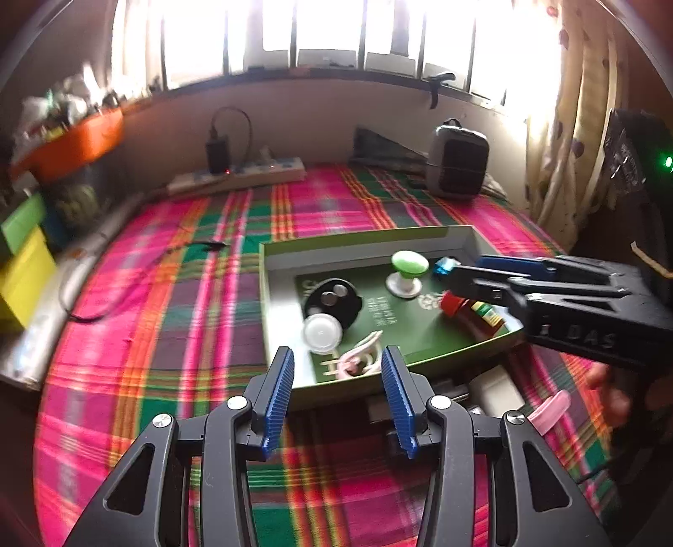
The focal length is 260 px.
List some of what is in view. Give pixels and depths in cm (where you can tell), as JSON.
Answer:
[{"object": "white round lid", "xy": [321, 333], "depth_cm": 17.7}, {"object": "green cardboard box tray", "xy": [269, 290]}, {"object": "white block", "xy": [499, 389], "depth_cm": 14.8}, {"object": "red-capped bottle", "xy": [470, 312], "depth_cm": 18.8}, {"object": "pink clip", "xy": [357, 358], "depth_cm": 16.7}, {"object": "green-capped mushroom toy", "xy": [407, 269], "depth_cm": 21.7}]

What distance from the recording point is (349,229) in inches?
12.55

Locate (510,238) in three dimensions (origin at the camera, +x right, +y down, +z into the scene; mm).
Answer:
(280, -76, 342)

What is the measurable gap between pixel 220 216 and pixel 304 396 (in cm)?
29.8

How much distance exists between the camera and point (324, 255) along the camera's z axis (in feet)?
0.84

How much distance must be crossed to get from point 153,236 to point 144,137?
300mm

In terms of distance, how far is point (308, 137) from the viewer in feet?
1.57

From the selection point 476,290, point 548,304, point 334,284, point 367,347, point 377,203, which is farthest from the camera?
point 377,203

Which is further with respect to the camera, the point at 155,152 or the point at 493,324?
the point at 155,152

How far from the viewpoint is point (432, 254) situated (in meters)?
0.28

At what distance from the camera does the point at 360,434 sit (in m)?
0.15

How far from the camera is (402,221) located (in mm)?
345

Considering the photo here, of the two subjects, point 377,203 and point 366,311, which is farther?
point 377,203

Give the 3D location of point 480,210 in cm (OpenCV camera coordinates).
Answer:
(26.5, -13.9, 40.9)

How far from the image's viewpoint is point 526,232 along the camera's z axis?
36.7 centimetres

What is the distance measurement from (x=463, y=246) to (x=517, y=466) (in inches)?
11.50

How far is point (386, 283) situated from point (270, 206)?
0.21 m

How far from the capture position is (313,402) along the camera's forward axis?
14.9cm
